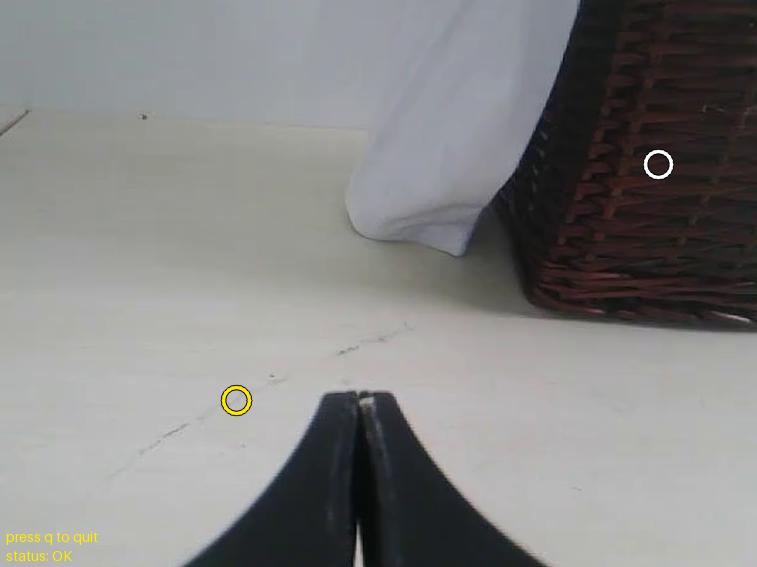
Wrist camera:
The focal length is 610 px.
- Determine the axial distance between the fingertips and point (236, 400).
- 201 mm
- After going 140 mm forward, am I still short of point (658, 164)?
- Yes
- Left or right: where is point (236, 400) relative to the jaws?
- Left
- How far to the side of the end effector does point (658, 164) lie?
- 170 mm right
